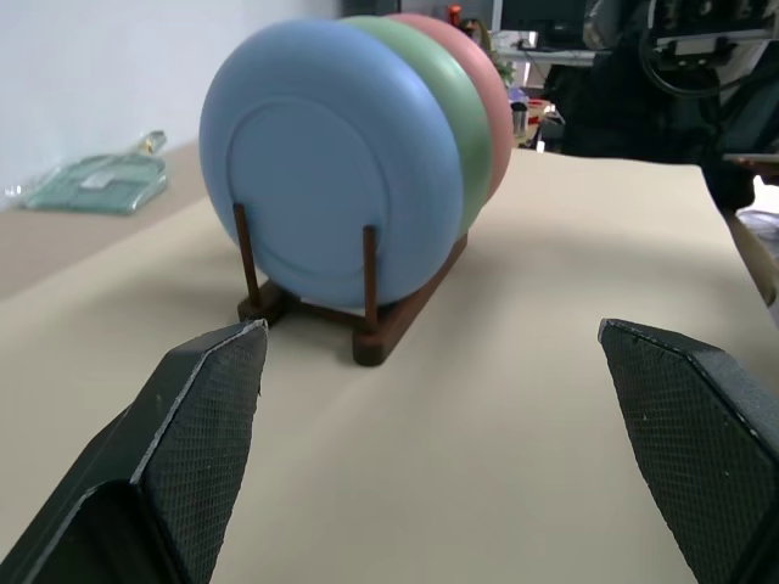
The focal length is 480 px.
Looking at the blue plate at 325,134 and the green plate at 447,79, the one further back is the green plate.
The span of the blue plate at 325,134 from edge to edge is 0.167 m.
